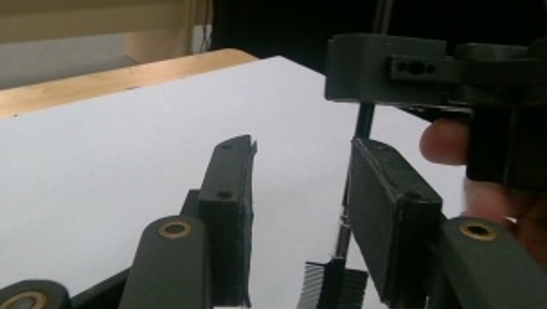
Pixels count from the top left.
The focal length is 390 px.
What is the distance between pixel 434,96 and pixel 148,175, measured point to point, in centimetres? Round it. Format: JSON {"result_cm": 25}
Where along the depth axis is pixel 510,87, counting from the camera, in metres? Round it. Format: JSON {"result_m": 0.13}
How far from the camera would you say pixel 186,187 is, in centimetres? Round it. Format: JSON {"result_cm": 32}
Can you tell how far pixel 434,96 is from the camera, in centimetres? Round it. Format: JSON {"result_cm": 14}
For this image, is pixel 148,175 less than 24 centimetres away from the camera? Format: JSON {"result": false}
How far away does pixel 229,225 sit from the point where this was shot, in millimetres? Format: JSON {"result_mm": 78}
